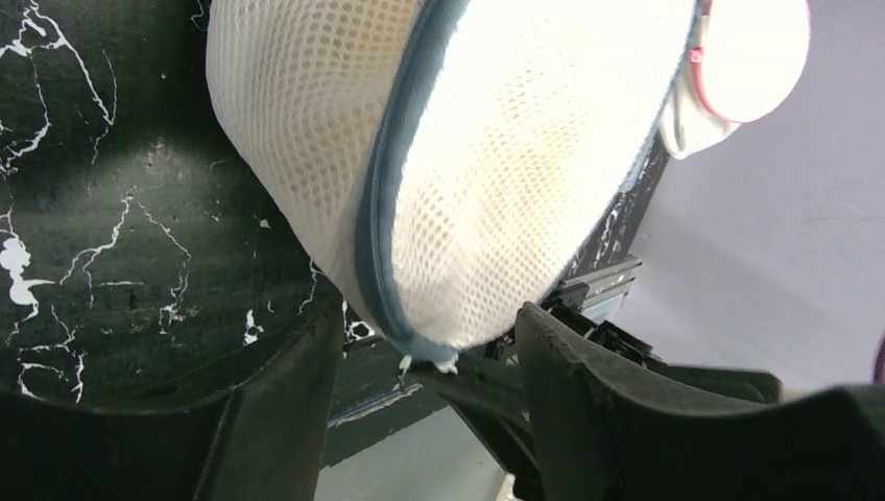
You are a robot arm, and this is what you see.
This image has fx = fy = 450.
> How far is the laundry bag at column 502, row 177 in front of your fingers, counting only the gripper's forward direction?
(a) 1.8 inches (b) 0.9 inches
(a)
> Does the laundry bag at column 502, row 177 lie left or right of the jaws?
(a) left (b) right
(b)
